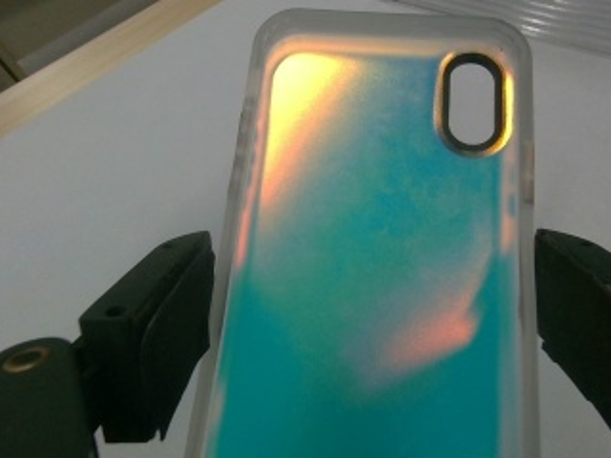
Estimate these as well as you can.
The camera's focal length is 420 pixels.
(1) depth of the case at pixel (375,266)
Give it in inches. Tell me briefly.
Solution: Its depth is about 3.4 in.
